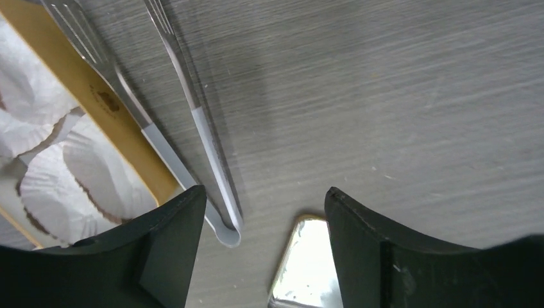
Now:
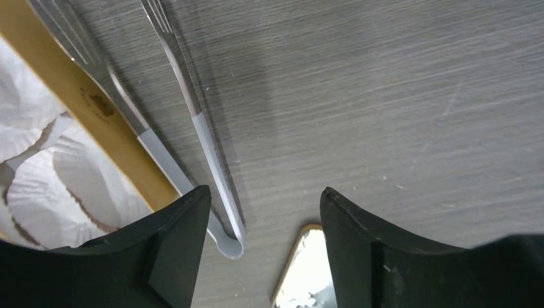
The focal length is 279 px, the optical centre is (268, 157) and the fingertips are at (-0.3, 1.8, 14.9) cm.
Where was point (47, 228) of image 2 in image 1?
[56, 219]
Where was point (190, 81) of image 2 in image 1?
[190, 79]
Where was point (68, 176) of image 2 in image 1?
[78, 168]
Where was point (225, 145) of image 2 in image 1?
[222, 139]
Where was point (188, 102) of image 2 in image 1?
[188, 99]
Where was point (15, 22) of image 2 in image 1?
[32, 26]
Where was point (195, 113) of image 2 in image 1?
[195, 108]
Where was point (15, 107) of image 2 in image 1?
[30, 105]
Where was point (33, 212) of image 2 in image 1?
[43, 204]
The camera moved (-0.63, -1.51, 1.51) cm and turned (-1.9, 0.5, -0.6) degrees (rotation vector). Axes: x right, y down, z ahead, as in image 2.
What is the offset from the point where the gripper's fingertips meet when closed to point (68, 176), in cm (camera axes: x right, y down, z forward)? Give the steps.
Same point in image 1: (78, 168)
Lens distortion: small
Without the rotation = (78, 168) rotated by (1.9, -0.5, 0.6) degrees = (74, 157)
Parallax in y = 157 - 176 = -19 px
Pixels from centre = 157 - 157 = 0 px
Depth = (focal length * move down - pixels from centre * move ahead) / parallax = (279 * (-1.51) - 0 * 1.51) / (-19) = (-421.29 - 0) / (-19) = -421.29 / (-19) = 22.2 cm
Right of the camera ~ -16.1 cm
Down from the camera ~ 1.6 cm
From the fingertips = (right, down, depth) - fingertips = (-16.1, 1.6, 22.2) - (-0.3, 1.8, 14.9) = (-15.8, -0.2, 7.3) cm
Between the fingers? no
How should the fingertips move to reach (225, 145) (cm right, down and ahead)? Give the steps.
Same point in image 1: (222, 139)
Lens distortion: small
Without the rotation = (222, 139) rotated by (1.9, -0.5, 0.6) degrees = (220, 129)
Parallax in y = 129 - 145 = -16 px
Pixels from centre = 129 - 157 = -28 px
Depth = (focal length * move down - pixels from centre * move ahead) / parallax = (279 * (-1.51) - (-28) * 1.51) / (-16) = (-421.29 - (-42.28)) / (-16) = -379.01 / (-16) = 23.7 cm
Right of the camera = (x - centre x) * depth / focal length = (225 - 268) * 23.7 / 279 = -3.7 cm
Down from the camera = (y - centre y) * depth / focal length = (145 - 157) * 23.7 / 279 = -1.0 cm
From the fingertips = (right, down, depth) - fingertips = (-3.7, -1.0, 23.7) - (-0.3, 1.8, 14.9) = (-3.4, -2.8, 8.8) cm
Between the fingers? no
